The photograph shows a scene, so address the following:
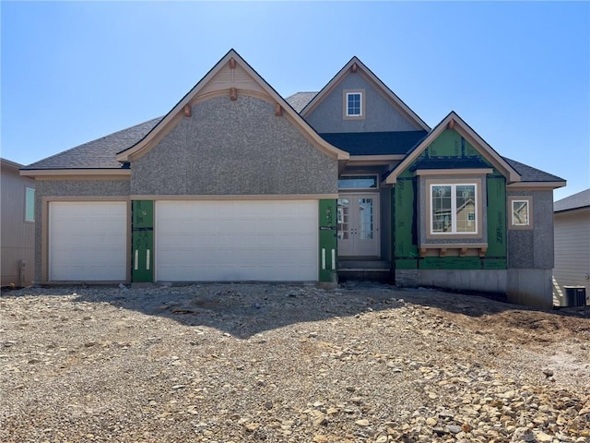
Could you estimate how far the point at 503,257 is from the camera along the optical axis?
11.4 metres

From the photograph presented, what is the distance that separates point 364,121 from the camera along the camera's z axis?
13.9 m

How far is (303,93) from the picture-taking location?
16.9 meters

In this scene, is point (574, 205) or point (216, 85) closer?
point (216, 85)

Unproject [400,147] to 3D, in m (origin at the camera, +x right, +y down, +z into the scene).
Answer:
(3.42, -2.40, 12.77)

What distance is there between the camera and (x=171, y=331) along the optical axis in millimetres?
6293

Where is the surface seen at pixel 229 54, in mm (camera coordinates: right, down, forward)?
(-1788, -4513, 10695)

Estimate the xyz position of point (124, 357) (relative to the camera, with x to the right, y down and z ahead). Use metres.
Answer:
(-2.22, 1.77, 5.14)

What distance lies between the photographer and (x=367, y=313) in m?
7.75

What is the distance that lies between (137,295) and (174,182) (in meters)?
3.25

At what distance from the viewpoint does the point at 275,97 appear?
10664mm

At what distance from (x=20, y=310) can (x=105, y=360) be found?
4.40 meters

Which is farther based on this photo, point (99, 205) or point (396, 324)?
point (99, 205)

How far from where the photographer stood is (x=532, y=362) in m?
5.33

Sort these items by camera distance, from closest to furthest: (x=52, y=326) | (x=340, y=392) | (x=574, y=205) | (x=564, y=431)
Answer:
(x=564, y=431)
(x=340, y=392)
(x=52, y=326)
(x=574, y=205)

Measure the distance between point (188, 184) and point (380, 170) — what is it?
631cm

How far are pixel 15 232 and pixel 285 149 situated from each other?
1041cm

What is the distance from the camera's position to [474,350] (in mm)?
5703

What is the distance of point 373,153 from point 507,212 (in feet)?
15.2

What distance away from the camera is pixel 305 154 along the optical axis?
1086 centimetres

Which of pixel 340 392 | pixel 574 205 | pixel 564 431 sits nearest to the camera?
pixel 564 431

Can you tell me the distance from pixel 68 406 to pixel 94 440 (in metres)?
0.73
